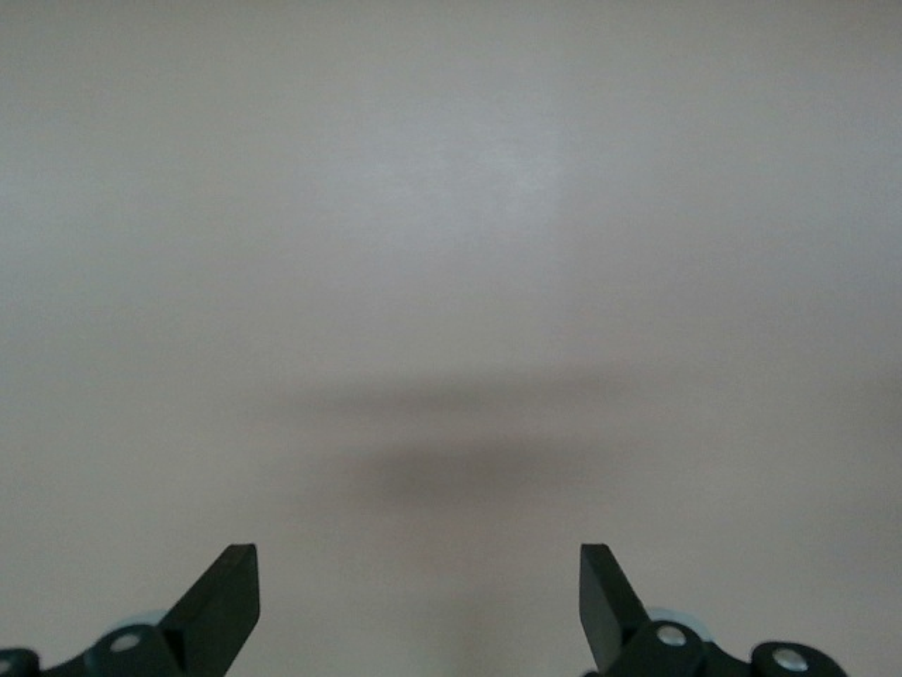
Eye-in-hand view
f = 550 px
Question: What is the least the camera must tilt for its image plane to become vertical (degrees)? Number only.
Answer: 82

